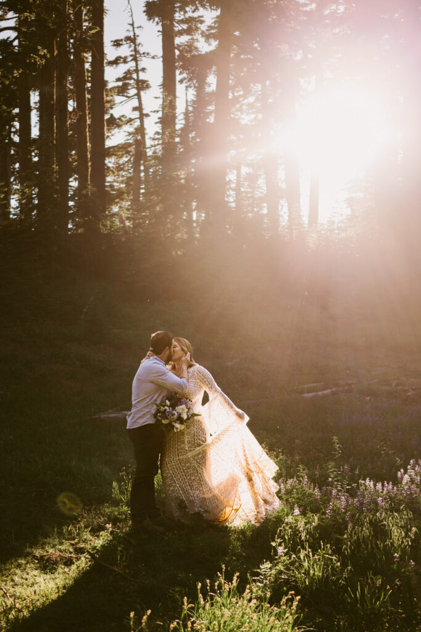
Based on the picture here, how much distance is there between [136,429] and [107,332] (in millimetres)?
11934

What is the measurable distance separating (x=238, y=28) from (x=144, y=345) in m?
19.4

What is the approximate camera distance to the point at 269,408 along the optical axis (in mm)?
12164

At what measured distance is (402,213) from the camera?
22688 millimetres

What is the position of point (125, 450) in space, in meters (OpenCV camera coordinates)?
(-1.70, 2.67, 9.46)

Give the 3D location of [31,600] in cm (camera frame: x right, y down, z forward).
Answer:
(-172, 273, 457)

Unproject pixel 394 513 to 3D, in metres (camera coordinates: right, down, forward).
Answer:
(2.31, 2.49, 6.00)

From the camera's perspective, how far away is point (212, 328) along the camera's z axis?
1967 centimetres

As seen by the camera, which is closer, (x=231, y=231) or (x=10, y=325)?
(x=10, y=325)

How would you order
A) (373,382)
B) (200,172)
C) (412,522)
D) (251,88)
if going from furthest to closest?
(251,88) → (200,172) → (373,382) → (412,522)

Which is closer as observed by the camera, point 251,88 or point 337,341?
point 337,341

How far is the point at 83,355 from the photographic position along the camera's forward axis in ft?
50.1

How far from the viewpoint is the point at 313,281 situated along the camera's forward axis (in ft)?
80.3

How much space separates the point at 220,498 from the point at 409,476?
3.08 m

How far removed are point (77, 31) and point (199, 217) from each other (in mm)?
12146

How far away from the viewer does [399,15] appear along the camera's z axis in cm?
2291

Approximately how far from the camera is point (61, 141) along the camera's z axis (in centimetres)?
2386

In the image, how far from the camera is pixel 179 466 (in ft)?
21.6

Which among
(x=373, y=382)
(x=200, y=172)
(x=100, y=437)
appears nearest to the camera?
(x=100, y=437)

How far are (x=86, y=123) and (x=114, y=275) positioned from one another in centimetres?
862

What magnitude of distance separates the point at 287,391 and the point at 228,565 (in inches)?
341

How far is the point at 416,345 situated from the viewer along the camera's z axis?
2023 centimetres

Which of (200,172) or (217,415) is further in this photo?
(200,172)
